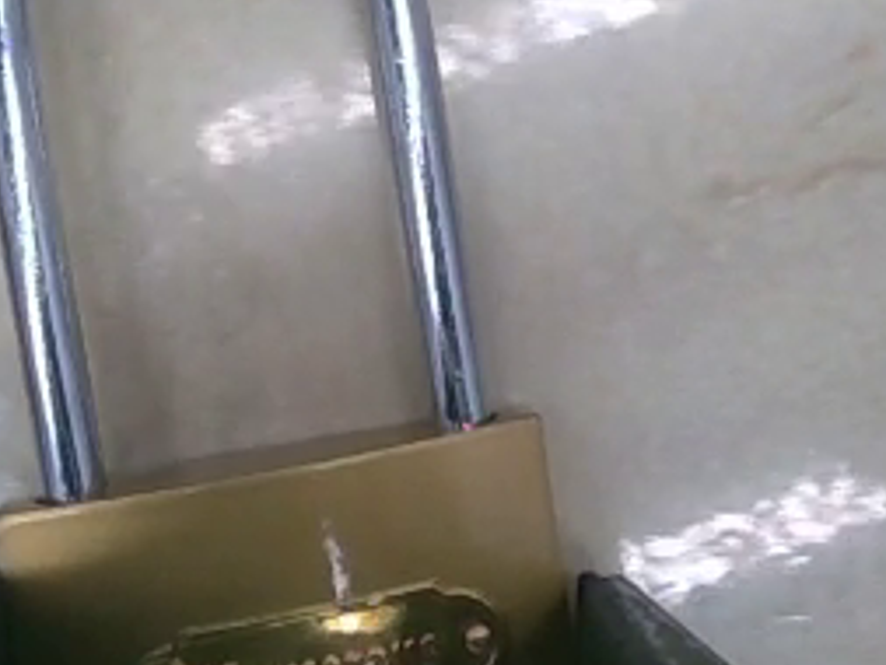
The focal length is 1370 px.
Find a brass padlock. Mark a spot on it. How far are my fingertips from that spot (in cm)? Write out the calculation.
Where the fingertips would meet: at (297, 611), depth ~ 14.8 cm
Brass padlock: at (292, 656), depth ~ 13.8 cm
Ahead = object depth - fingertip depth = 13.8 - 14.8 = -1.0 cm
Right of the fingertips ~ 0.0 cm
Down from the fingertips ~ 0.3 cm
Distance = sqrt(ahead**2 + right**2 + down**2) = sqrt((-1.0)**2 + 0.0**2 + 0.3**2) = 1.0 cm
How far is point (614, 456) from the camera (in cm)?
15.1
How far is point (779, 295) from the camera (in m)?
0.149
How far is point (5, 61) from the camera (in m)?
0.140
